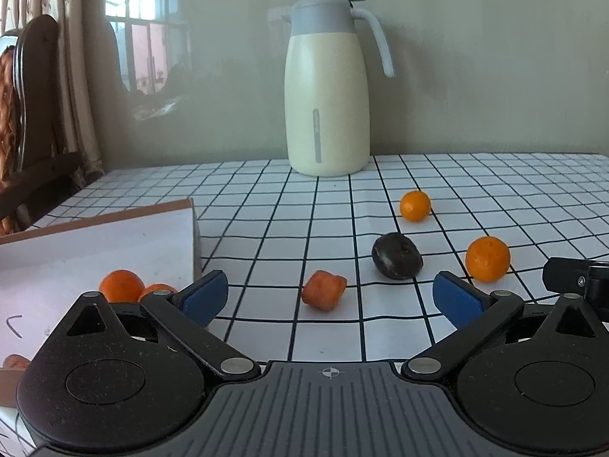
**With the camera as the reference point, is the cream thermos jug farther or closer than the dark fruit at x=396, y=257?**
Farther

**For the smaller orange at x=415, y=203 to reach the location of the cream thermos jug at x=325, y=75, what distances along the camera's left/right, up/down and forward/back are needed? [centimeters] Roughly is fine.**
10 centimetres to the left, 18 centimetres up and 10 centimetres forward

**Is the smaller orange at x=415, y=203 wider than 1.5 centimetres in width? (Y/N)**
Y

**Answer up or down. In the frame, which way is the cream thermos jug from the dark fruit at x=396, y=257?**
Up

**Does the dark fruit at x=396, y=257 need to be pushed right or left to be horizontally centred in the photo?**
Left

